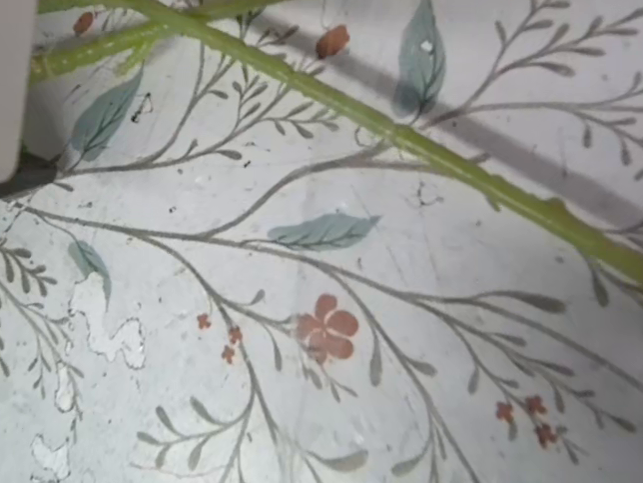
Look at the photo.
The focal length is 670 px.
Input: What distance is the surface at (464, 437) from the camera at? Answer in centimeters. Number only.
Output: 15.4
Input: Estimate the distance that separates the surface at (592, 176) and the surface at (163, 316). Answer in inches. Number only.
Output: 4.4
